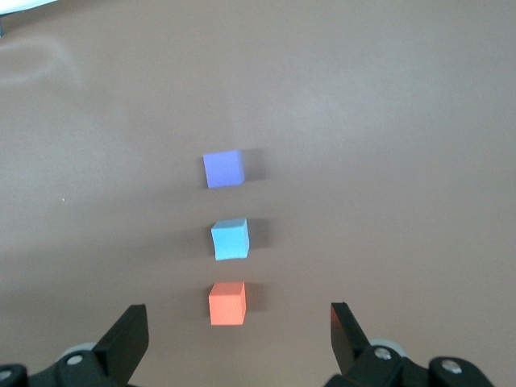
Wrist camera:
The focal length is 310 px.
In the photo, does the blue block at pixel x=230, y=239 appear to the left of the hand?
yes
how much left or right till im lined up with the purple block at pixel x=223, y=169
Report lengths in m.
0.049 meters left
Robot self-check: advance 1 meter in gripper direction; still short of the purple block at pixel x=223, y=169?
no
How much do I need to move up or down, in my own frame, to center the gripper on the purple block at pixel x=223, y=169? Report lengths in m.
0.059 meters up
Approach-axis distance from fingertips to the blue block at pixel x=230, y=239, please. Report lengths in m.
0.400 meters
